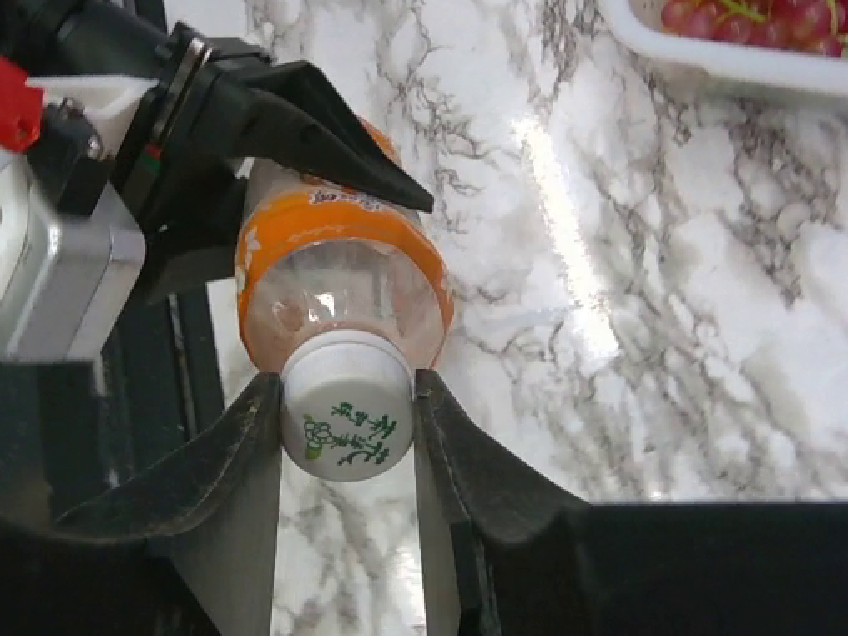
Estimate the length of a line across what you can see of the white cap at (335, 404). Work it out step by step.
Physical size ≈ 2.6 cm
Endpoints: (282, 404), (411, 404)
Size in pixels = 411 - 282 = 129 px
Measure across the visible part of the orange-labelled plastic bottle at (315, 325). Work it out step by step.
Physical size ≈ 5.5 cm
Endpoints: (237, 299), (430, 364)
Size in pixels = √((430 - 237)² + (364 - 299)²) = 204 px
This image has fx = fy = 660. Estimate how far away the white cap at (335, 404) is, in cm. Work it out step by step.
Distance = focal length · physical size / size in pixels = 660 · 2.6 / 129 = 13.3 cm
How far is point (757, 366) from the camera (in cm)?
38.9
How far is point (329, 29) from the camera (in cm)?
51.6
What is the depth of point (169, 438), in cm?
48.9
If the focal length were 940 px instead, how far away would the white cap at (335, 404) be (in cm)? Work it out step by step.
Distance = focal length · physical size / size in pixels = 940 · 2.6 / 129 = 18.9 cm
